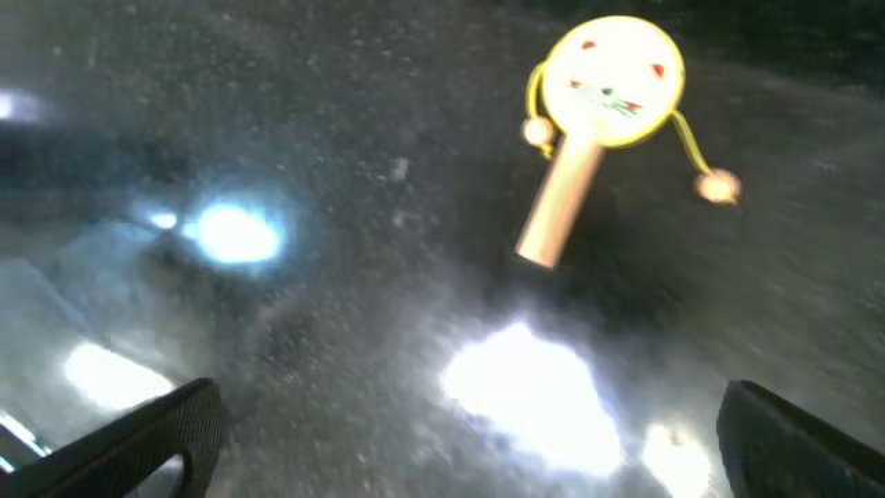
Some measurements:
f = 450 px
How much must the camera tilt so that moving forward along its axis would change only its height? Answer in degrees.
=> Approximately 18 degrees
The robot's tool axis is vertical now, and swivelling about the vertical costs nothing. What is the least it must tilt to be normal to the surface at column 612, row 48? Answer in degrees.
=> Approximately 2 degrees
